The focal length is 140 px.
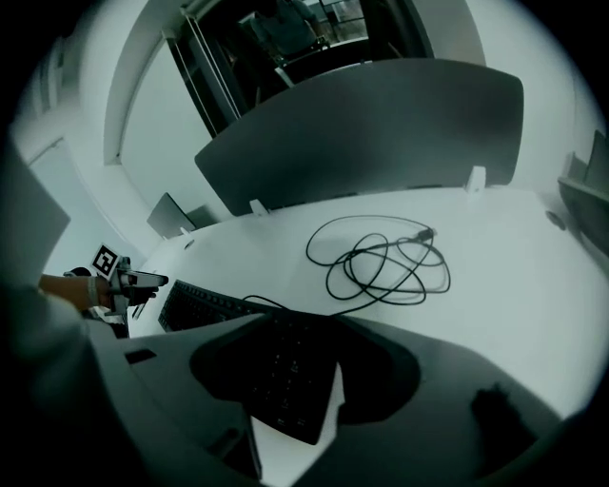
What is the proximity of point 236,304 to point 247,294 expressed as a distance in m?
0.043

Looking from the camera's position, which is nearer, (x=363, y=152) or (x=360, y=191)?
(x=363, y=152)

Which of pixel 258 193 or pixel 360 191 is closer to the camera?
pixel 360 191

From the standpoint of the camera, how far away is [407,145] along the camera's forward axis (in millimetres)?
195

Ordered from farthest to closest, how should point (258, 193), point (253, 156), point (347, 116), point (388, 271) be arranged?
point (258, 193), point (253, 156), point (347, 116), point (388, 271)

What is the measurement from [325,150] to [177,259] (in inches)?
27.45

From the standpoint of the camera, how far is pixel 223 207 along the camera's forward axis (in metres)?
0.734

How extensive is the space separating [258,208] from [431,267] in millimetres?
420

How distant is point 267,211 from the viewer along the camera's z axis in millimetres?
424

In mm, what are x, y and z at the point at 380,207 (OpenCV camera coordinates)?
(146, -69, 263)

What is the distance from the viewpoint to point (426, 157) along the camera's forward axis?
19.7 cm

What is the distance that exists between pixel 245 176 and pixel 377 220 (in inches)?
12.97

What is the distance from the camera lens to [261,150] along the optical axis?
0.912 ft

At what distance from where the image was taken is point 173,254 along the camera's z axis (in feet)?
1.886

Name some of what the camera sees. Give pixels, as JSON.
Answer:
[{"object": "keyboard", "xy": [277, 372]}]

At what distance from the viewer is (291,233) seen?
306mm

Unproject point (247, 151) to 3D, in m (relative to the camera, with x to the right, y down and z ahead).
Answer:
(-0.136, -0.210, 0.285)

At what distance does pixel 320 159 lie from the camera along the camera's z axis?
266mm
